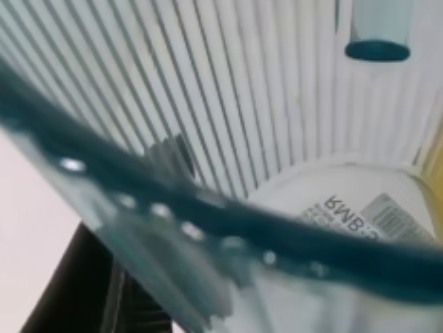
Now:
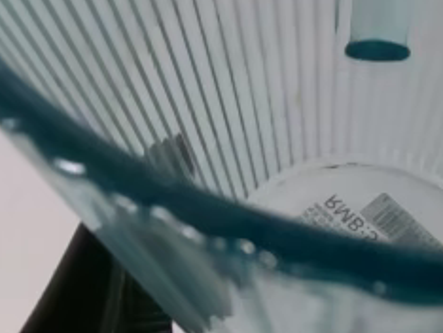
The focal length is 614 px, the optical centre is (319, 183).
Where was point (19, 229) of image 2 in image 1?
out of view
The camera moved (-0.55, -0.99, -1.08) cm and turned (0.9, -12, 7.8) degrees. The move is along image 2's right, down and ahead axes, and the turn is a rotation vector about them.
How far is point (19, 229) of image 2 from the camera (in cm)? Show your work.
In image 1: out of view, so can't triangulate
Depth by eye ≈ 44.1 cm
